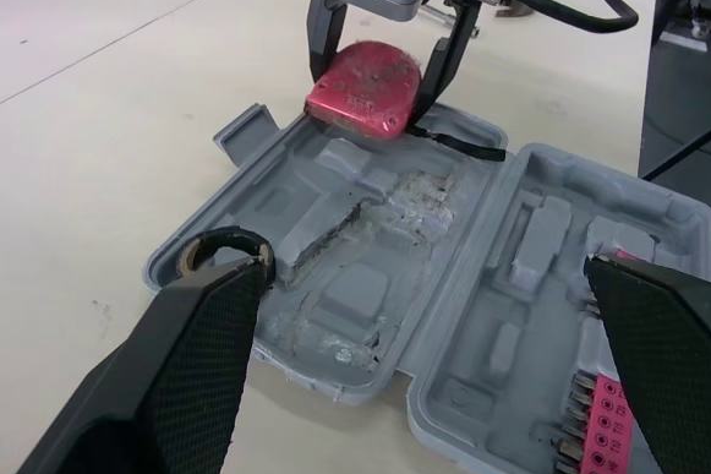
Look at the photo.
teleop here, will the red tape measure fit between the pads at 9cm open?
yes
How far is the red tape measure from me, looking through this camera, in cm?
27.8cm
